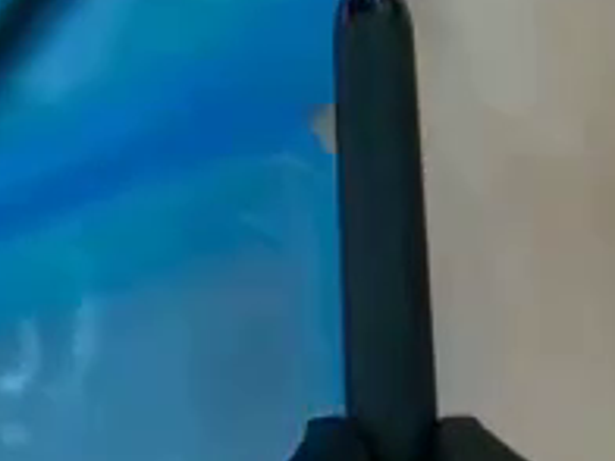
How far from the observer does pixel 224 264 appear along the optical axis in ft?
0.723

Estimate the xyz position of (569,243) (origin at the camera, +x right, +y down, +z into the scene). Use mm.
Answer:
(46, 2, 179)

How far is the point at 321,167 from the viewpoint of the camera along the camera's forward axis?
21.5 cm

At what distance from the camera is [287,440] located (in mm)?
194

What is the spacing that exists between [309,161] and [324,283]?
0.028 meters

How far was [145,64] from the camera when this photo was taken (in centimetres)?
26.2

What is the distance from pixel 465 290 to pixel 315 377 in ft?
0.111

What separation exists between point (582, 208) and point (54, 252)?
123 mm

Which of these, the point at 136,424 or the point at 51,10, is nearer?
the point at 136,424

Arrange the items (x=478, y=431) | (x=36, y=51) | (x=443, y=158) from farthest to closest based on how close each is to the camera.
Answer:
(x=36, y=51), (x=443, y=158), (x=478, y=431)

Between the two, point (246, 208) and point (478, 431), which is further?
point (246, 208)

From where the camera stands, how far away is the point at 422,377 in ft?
0.310

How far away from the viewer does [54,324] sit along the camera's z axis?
0.795 feet

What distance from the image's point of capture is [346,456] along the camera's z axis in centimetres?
9.5

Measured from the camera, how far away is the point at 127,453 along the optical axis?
0.705 feet

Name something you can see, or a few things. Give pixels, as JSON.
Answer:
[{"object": "thin black pen", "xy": [378, 221]}]

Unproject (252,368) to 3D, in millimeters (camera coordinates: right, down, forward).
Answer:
(-11, 28, 206)
